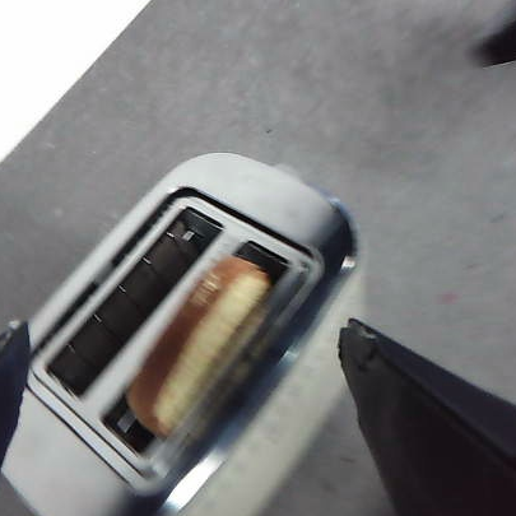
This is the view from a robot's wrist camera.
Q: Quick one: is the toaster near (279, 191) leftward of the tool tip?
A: no
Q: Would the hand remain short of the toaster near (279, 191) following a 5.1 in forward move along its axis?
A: yes
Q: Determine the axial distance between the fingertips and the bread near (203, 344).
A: 15.4 cm
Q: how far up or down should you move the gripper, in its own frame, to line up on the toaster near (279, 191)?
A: down: 4.1 cm
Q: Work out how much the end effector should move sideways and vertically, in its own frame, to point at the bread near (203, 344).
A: right: 0.9 cm and down: 9.9 cm
